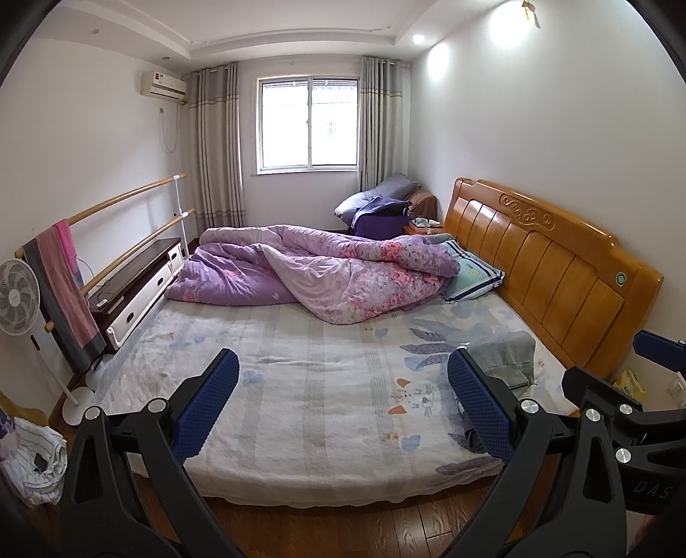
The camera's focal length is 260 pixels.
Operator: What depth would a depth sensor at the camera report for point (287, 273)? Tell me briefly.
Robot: Approximately 1.38 m.
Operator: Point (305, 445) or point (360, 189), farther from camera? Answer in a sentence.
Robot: That would be point (360, 189).
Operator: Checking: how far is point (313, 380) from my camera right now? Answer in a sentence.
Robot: I'd say 0.88 m.
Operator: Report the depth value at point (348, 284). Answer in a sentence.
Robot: It's 1.30 m away.
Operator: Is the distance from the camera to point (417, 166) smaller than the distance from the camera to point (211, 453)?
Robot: No.
